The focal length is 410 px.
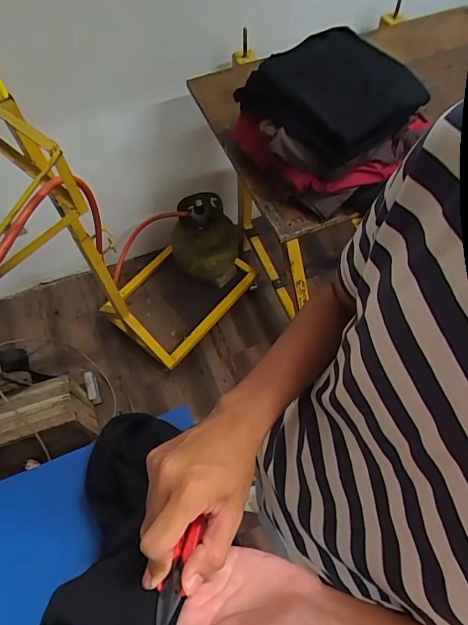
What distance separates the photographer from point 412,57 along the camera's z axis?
118.6 cm

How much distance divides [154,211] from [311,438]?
1.749 m

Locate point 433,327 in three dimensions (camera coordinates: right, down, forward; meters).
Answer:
(0.127, 0.010, 0.266)

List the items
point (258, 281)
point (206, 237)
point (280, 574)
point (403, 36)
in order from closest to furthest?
point (280, 574) < point (403, 36) < point (206, 237) < point (258, 281)

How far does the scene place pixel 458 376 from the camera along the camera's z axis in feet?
0.833

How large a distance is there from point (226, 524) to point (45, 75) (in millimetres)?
1275

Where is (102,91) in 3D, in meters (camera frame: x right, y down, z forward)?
(-0.384, -0.642, 1.206)

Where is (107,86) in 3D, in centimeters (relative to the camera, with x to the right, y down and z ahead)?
(-36.7, -65.2, 119.8)

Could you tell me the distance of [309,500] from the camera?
0.412 meters

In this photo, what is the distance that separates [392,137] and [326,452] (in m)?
0.748

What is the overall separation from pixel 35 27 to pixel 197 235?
29.62 inches

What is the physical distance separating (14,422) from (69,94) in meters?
0.986

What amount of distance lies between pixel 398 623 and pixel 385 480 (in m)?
0.101

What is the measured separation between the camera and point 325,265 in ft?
5.121

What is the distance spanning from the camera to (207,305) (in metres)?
1.691

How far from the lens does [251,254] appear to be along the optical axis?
1879 mm

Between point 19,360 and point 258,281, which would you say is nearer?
point 19,360

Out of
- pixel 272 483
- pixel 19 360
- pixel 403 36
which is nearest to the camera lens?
pixel 272 483

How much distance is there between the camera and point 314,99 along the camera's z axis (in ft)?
2.760

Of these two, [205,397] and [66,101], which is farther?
[205,397]

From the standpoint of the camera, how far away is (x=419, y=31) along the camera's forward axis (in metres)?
1.195

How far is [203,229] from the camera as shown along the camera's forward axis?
1.527 meters

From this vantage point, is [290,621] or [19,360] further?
[19,360]
